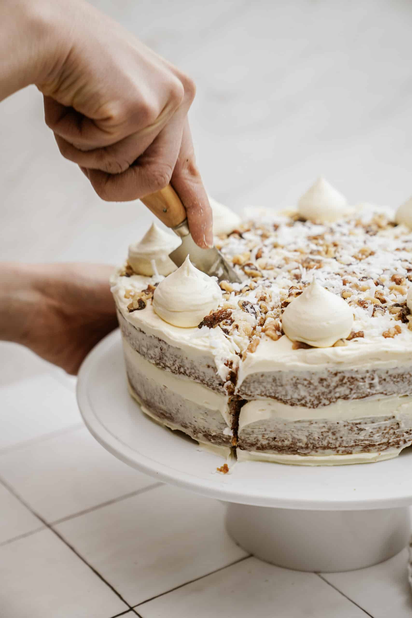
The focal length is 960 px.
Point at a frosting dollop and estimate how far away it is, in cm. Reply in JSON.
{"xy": [186, 297], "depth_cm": 59.2}
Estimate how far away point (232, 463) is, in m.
0.590
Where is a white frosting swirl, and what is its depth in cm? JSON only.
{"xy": [317, 317], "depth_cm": 55.7}
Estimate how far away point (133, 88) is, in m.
0.518
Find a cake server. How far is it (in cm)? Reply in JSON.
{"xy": [188, 246], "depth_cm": 65.1}
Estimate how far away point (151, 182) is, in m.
0.564
